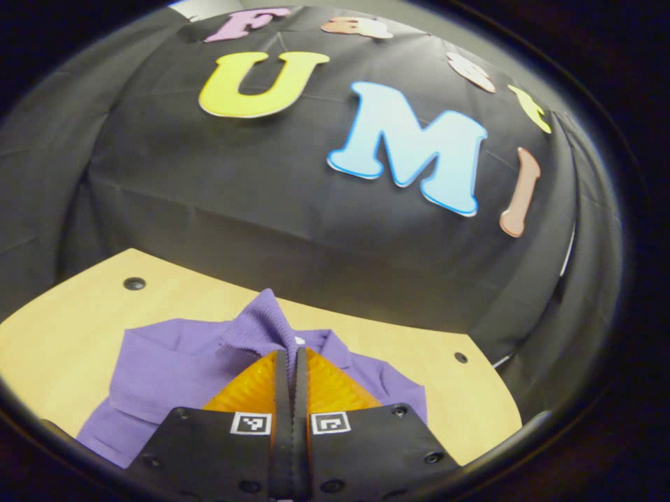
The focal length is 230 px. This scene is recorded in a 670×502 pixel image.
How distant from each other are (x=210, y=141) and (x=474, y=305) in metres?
0.906

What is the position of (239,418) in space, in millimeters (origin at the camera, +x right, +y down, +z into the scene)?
(-31, 71, 55)

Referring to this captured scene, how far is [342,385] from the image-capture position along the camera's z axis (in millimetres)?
93

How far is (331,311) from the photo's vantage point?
58.0 centimetres

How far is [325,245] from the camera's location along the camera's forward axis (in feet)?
1.699

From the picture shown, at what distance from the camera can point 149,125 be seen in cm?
38.6

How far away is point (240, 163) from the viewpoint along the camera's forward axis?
45.2 centimetres

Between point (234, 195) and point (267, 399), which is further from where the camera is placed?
point (234, 195)

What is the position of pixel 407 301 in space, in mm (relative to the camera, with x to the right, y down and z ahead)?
(198, 148, 559)

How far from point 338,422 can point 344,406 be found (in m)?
0.015

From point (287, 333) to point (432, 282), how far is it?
0.486 m

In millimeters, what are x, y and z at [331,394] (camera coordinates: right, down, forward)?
(2, 76, 84)

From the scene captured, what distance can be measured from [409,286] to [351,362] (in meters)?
0.265

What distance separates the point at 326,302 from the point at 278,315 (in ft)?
1.395

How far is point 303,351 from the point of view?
13.5 centimetres

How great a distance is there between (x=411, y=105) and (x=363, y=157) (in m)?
0.214

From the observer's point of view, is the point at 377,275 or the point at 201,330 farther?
the point at 377,275

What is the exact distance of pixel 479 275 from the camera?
539mm

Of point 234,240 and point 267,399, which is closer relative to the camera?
point 267,399

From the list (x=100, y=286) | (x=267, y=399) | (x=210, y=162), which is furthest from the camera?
(x=210, y=162)

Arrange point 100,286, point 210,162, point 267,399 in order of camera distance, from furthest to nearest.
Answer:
1. point 210,162
2. point 100,286
3. point 267,399

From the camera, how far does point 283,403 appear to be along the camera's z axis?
7.3 cm

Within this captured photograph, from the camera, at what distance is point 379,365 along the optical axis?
0.387 metres
